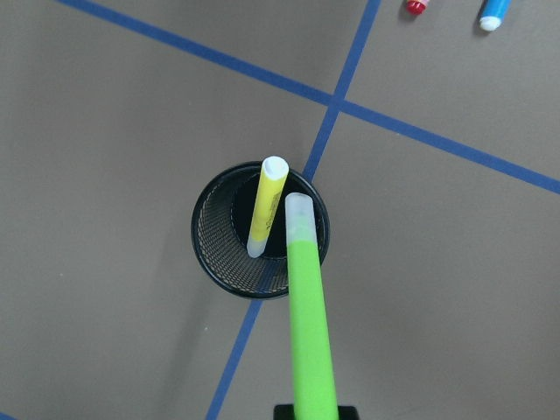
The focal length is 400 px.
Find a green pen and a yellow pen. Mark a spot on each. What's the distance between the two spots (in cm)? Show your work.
Green pen: at (311, 362), depth ~ 15.5 cm
Yellow pen: at (275, 168), depth ~ 21.6 cm
Offset across the image ~ 8.2 cm
Depth offset = 21.6 - 15.5 = 6.1 cm
Distance = sqrt(offset across the image**2 + depth offset**2) = sqrt(8.2**2 + 6.1**2) = 10.2 cm
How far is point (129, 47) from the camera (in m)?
0.349
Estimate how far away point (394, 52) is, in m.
0.331
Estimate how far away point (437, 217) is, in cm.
34.2
